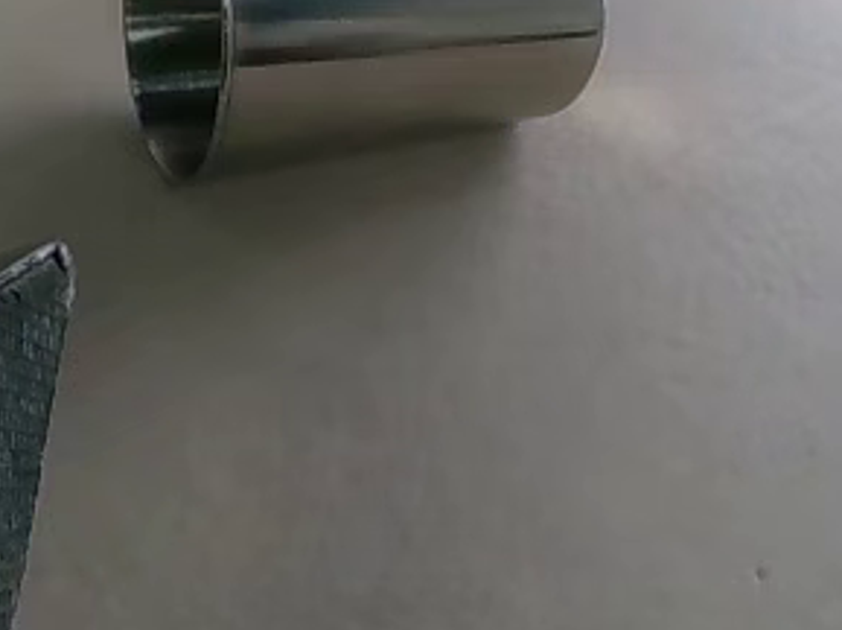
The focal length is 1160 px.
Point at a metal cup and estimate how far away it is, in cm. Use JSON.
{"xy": [310, 10], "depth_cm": 18.5}
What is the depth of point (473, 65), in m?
0.207
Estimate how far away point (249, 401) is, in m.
0.167
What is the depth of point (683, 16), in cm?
26.5
